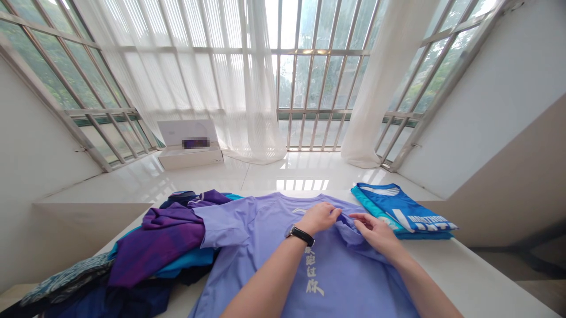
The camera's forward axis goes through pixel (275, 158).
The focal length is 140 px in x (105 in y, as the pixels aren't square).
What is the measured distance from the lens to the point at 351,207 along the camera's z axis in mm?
468

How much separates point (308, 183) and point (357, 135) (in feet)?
2.62

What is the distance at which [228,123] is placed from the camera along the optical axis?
3.266 feet

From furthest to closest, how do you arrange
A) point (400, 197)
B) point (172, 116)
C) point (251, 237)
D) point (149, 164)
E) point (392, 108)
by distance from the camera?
point (149, 164), point (172, 116), point (392, 108), point (400, 197), point (251, 237)

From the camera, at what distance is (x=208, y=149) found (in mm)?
1038

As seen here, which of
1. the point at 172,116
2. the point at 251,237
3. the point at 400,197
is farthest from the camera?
the point at 172,116

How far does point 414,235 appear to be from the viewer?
1.198 feet

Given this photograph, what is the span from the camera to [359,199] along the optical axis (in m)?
0.49

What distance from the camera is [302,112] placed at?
39.49 inches

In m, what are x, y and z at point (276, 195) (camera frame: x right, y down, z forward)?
(0.005, 0.187, 0.516)

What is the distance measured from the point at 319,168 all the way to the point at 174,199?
1.15 metres

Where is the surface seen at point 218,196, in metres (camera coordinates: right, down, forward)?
(-0.191, 0.169, 0.462)

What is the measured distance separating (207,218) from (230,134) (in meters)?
0.85

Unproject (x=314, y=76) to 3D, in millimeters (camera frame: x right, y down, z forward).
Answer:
(255, -719, 904)

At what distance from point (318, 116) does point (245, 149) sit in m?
0.64

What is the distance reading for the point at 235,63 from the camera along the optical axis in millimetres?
771

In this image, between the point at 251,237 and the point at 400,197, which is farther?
the point at 400,197

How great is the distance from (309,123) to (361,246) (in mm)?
955

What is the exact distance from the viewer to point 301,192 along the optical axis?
154.6 centimetres

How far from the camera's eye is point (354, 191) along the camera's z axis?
20.52 inches

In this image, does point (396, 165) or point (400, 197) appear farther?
point (396, 165)

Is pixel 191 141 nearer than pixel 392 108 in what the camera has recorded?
No

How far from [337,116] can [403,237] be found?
102.4cm
